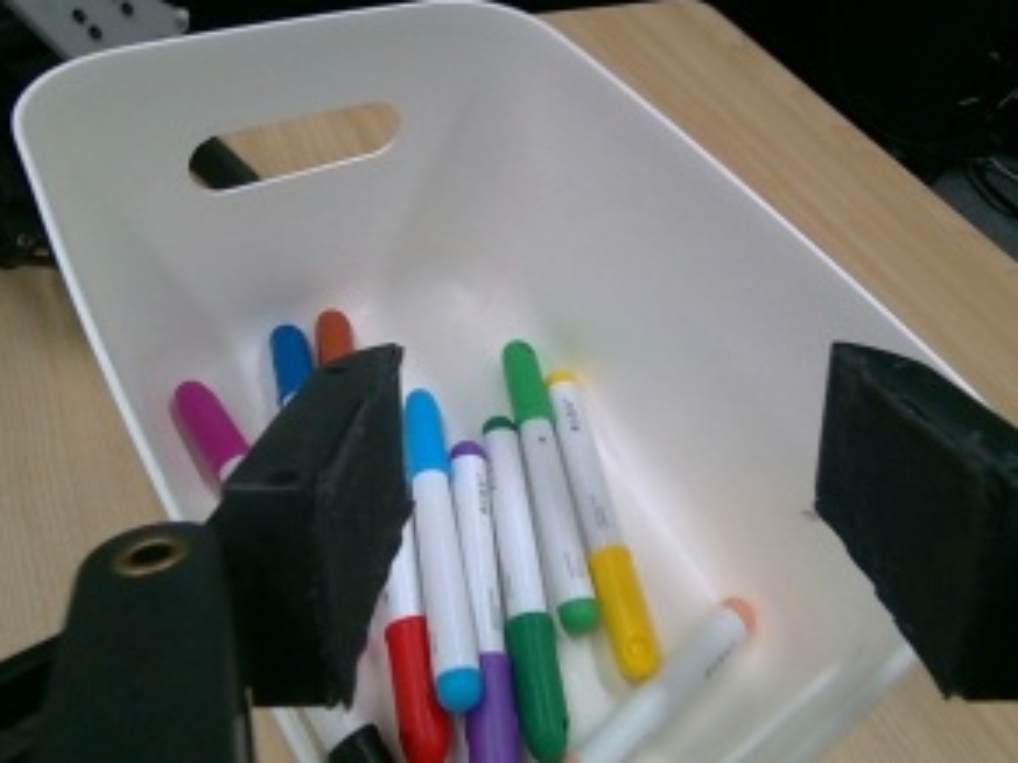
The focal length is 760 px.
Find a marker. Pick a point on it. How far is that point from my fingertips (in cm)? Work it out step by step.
Where the fingertips would meet: at (608, 387), depth ≈ 11.2 cm
Marker: at (613, 568), depth ≈ 28.2 cm
Forward = object depth - fingertip depth = 28.2 - 11.2 = 17.0 cm
Right of the fingertips ≈ 1.6 cm
Down from the fingertips ≈ 7.7 cm
Straight-line distance = √(forward² + right² + down²) = √(17.0² + 1.6² + 7.7²) = 18.7 cm
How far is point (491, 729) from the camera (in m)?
0.241
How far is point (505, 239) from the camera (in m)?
0.354
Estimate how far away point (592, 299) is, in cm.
32.9
